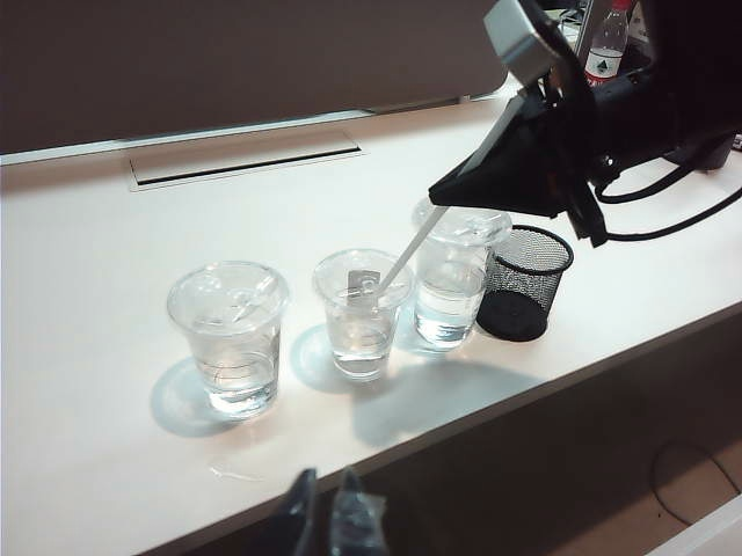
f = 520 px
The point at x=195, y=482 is 0 cm above the work surface.
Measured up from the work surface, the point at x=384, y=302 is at 10 cm.
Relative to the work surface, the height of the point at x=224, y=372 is 7 cm.
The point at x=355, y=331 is 7 cm above the work surface.
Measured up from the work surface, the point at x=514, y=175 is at 25 cm.
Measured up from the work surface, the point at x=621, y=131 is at 29 cm.
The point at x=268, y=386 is 3 cm above the work surface.
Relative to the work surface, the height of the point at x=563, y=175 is 26 cm.
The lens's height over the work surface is 41 cm.
